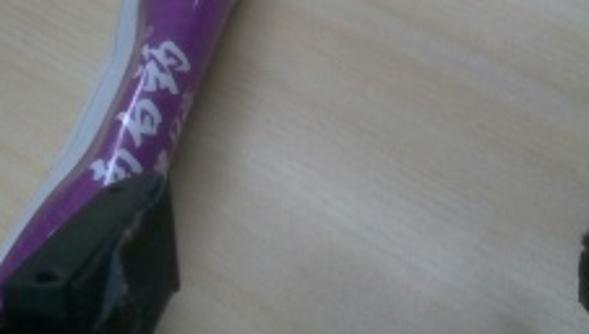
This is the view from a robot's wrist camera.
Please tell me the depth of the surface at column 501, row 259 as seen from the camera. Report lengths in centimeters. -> 13.1 centimeters.
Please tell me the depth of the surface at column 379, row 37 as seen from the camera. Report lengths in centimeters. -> 16.1 centimeters.
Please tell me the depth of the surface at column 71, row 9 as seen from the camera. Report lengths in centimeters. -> 17.7 centimeters.
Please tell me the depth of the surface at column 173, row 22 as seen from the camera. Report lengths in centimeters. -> 12.9 centimeters.
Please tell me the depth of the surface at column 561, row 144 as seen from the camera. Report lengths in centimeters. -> 14.2 centimeters.
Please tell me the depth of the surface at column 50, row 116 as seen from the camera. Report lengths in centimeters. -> 16.1 centimeters.
